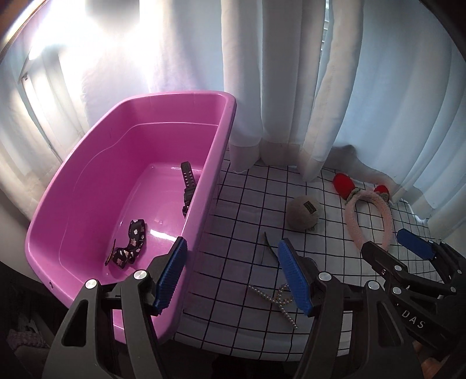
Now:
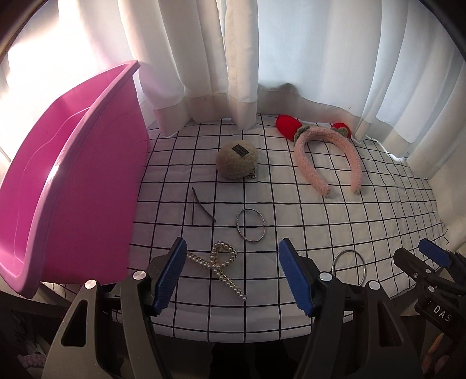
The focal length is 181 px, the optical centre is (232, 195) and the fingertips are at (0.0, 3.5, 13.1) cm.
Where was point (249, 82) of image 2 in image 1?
[326, 145]
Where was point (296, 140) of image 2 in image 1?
[349, 200]
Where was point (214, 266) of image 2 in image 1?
[277, 302]
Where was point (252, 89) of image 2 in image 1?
[326, 152]
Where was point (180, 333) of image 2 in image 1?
[237, 352]
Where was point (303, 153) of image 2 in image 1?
[353, 214]
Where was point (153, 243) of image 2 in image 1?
[223, 276]
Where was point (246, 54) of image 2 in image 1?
[332, 122]
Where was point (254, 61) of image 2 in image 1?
[337, 129]
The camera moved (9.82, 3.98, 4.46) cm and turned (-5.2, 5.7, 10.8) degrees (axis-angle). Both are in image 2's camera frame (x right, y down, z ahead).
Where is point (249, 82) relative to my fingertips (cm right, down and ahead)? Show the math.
In image 1: (326, 145)
Lens distortion: too large to triangulate
Depth ≈ 26.3 cm
Right of the camera ≈ 2.9 cm
Down from the camera ≈ -19.4 cm
From the fingertips = (right, down, depth) - fingertips = (2.9, -19.4, 26.3) - (0.0, 3.5, 13.1) = (2.9, -22.9, 13.2) cm
Would the fingertips close on that exact spot? no
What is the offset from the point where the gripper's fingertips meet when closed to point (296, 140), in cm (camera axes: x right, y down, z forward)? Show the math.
In image 1: (349, 200)
Lens distortion: too large to triangulate
Depth ≈ 31.7 cm
Right of the camera ≈ 12.3 cm
Down from the camera ≈ -10.5 cm
From the fingertips = (right, down, depth) - fingertips = (12.3, -10.5, 31.7) - (0.0, 3.5, 13.1) = (12.3, -14.0, 18.6) cm
Would the fingertips close on that exact spot? no
